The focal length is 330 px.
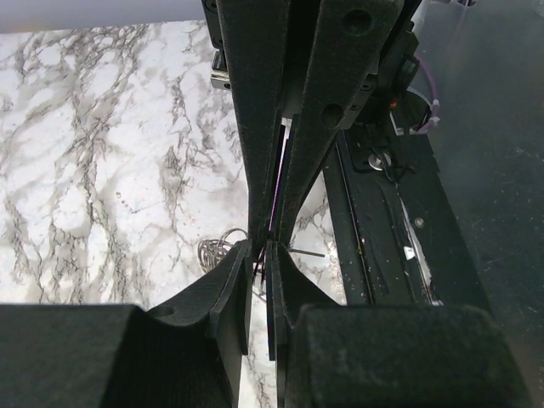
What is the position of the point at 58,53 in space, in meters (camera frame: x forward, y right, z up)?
(0.576, -0.379, 0.271)

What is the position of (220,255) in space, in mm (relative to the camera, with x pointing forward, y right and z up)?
(397, -65, -56)

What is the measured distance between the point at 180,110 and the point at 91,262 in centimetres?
25.2

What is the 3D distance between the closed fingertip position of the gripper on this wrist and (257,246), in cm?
0.4

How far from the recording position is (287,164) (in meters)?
0.13

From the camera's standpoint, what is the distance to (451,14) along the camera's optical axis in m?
0.60

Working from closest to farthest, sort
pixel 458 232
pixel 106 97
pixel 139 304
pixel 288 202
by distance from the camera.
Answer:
pixel 288 202
pixel 139 304
pixel 458 232
pixel 106 97

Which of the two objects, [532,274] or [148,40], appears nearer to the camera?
[532,274]

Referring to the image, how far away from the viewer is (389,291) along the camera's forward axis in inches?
14.75

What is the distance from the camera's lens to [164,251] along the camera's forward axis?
400 millimetres

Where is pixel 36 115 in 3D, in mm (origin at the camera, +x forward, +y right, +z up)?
(507, -367, 143)

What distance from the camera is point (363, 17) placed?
0.09 metres

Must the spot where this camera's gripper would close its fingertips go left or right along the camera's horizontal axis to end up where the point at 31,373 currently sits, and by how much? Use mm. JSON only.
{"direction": "left", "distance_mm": 16}

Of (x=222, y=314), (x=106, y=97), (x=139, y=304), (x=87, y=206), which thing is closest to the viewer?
(x=222, y=314)

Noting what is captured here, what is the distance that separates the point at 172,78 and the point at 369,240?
401 mm

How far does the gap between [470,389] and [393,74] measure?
0.39 m

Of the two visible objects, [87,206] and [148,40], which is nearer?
[87,206]

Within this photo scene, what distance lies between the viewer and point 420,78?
20.83 inches

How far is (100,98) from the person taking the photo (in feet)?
1.71

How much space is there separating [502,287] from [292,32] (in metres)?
0.39

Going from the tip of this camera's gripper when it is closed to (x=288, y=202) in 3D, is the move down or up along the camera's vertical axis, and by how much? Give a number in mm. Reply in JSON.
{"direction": "up", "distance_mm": 21}

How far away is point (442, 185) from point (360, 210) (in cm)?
11.5

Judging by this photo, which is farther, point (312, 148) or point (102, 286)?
point (102, 286)

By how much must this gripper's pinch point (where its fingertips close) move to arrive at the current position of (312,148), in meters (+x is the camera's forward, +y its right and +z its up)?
(-0.024, 0.021, 0.041)

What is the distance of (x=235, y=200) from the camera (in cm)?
43.2

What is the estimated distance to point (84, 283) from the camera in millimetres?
382

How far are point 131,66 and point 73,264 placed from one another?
0.35 meters
